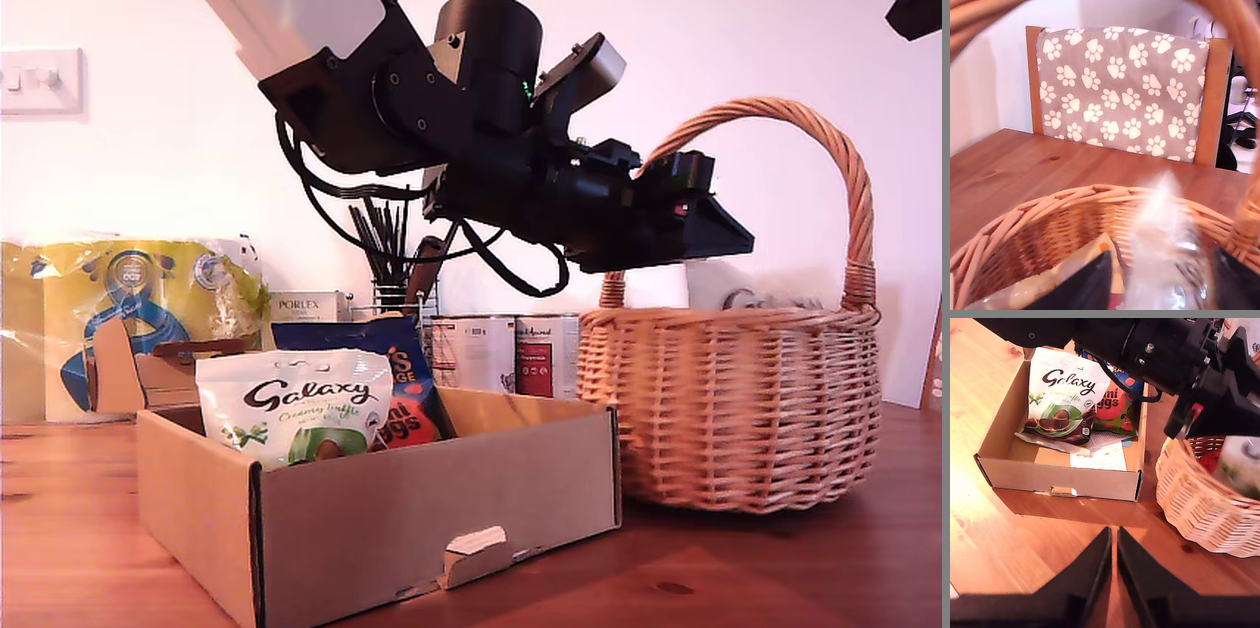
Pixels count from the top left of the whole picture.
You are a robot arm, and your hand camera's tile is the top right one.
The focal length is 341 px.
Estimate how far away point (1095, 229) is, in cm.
26.0
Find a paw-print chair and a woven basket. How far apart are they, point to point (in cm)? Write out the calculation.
Paw-print chair: pixel (1122, 91), depth ≈ 52.1 cm
Woven basket: pixel (1039, 235), depth ≈ 24.0 cm
Gap in the image plane ≈ 18.1 cm
Depth gap = 52.1 − 24.0 = 28.1 cm
Total distance = √(gap in the image plane² + depth gap²) = √(18.1² + 28.1²) = 33.4 cm
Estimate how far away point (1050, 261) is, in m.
0.258
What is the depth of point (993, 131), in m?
0.608
